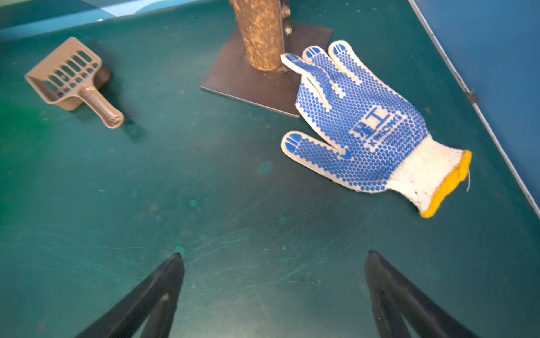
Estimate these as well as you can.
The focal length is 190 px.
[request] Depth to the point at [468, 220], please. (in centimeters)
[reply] 17.8
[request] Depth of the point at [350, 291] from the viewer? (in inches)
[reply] 6.6
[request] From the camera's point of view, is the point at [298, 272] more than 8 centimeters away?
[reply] yes
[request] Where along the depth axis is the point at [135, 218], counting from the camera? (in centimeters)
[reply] 21.2
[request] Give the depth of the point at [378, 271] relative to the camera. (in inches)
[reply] 3.0
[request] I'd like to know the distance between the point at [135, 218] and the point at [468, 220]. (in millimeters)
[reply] 340
